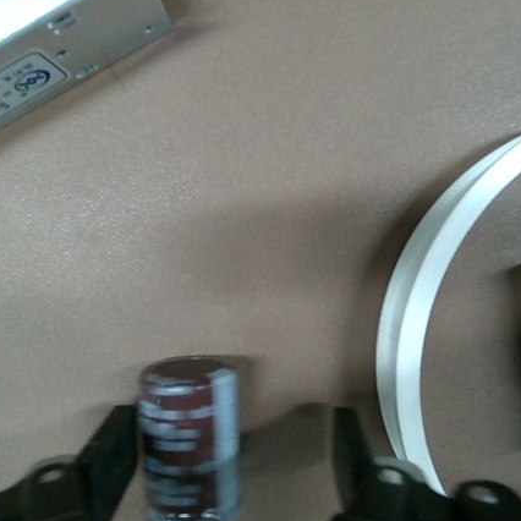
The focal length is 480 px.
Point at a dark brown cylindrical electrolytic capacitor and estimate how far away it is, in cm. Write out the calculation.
Position in the image: (190, 424)
Edges: (143, 447), (238, 445)
Size in pixels = sqrt((238 - 143)**2 + (447 - 445)**2) = 95 px
Actual size ~ 2.8 cm
Distance = focal length * actual size / size in pixels = 480 * 2.8 / 95 = 14.1 cm
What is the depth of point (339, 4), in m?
0.152
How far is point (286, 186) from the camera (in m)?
0.157
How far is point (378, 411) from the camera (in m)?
0.162
